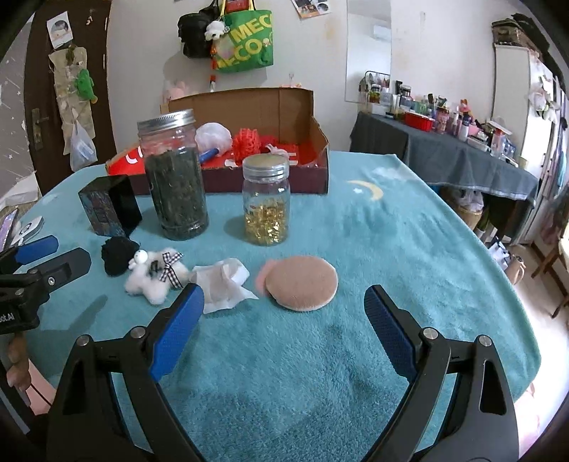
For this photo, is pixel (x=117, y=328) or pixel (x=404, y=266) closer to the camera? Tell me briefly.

Of pixel (x=117, y=328) and pixel (x=404, y=266), the one in front from the camera's view is pixel (x=117, y=328).

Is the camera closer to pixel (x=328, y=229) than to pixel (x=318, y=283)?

No

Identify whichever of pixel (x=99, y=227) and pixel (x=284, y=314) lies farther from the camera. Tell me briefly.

Given pixel (x=99, y=227) and pixel (x=284, y=314), the farther one from the lens is pixel (x=99, y=227).

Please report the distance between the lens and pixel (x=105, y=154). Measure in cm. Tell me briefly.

In this image, the depth of pixel (x=105, y=154) is roughly 122.7 cm.

